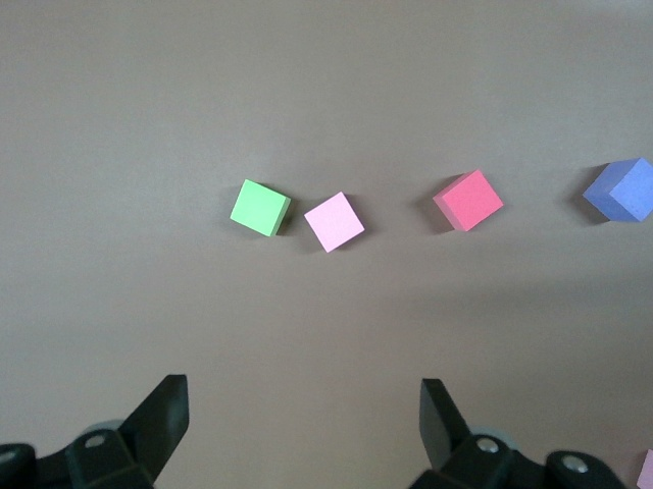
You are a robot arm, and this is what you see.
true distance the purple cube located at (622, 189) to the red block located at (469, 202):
0.20 meters
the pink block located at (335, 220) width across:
0.06 meters
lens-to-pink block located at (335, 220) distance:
0.53 meters
